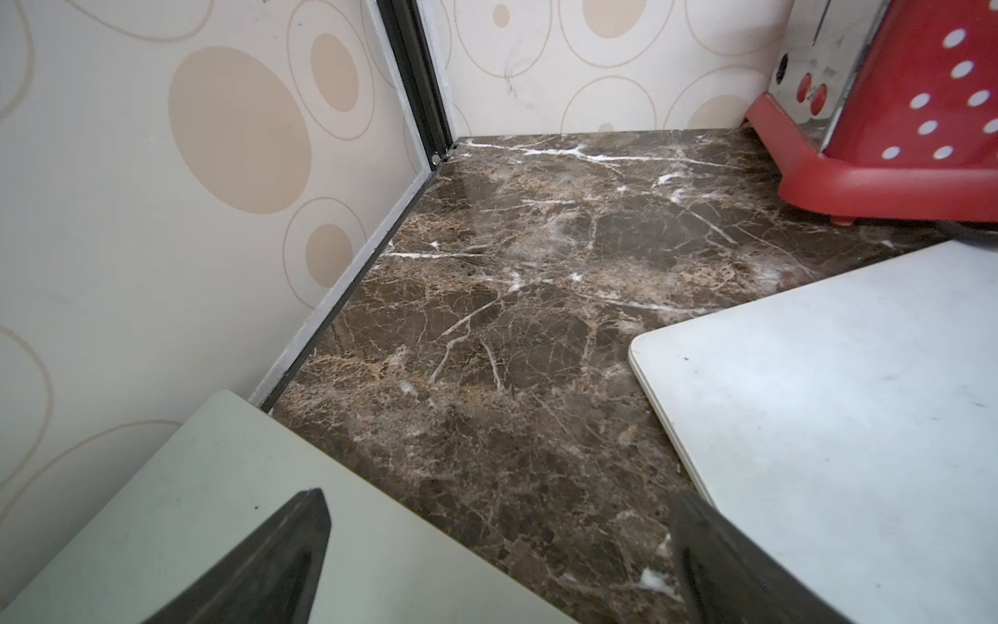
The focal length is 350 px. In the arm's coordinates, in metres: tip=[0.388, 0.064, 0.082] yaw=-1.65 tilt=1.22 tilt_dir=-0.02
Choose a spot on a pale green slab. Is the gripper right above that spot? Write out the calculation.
Pale green slab: pixel (188, 513)
Going straight down, the gripper lands at: (525, 563)
Gap right in the picture ≈ -0.168 m
Gap up in the picture ≈ 0.022 m
Picture right, in the arm's axes = (cos(yaw), sin(yaw)) = (cos(-1.65), sin(-1.65)) = (-0.079, -0.997)
Picture up, in the arm's axes = (-sin(yaw), cos(yaw)) = (0.997, -0.079)
Move = gap right × picture right + gap up × picture up = -0.168 × (-0.079, -0.997) + 0.022 × (0.997, -0.079) = (0.035, 0.166) m
New position = tip + move = (0.388, 0.064) + (0.035, 0.166) = (0.423, 0.230) m
Length of the move = √(0.035² + 0.166²) = 0.170 m
Lined up (within 0.02 m)? 0.170 ≥ 0.02, so no
